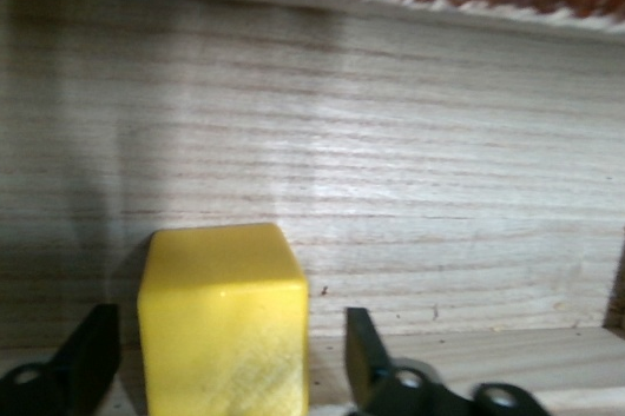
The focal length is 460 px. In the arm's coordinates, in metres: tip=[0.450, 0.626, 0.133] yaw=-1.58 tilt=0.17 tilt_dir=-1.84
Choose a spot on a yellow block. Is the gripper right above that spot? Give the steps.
Yellow block: at (227, 329)
Where the gripper would land: (235, 324)
Error right in the picture: about -0.005 m
Error up in the picture: about 0.014 m
Picture right, in the arm's axes = (cos(yaw), sin(yaw)) = (cos(-1.58), sin(-1.58)) = (-0.009, -1.000)
Picture up, in the arm's axes = (-sin(yaw), cos(yaw)) = (1.000, -0.009)
Move = error right * picture right + error up * picture up = -0.005 * (-0.009, -1.000) + 0.014 * (1.000, -0.009) = (0.014, 0.005) m
Target = tip + move = (0.450, 0.626) + (0.014, 0.005) = (0.464, 0.631) m
Distance to move = sqrt(0.014^2 + 0.005^2) = 0.015 m
Lined up (within 0.02 m)? 0.015 < 0.02, so yes
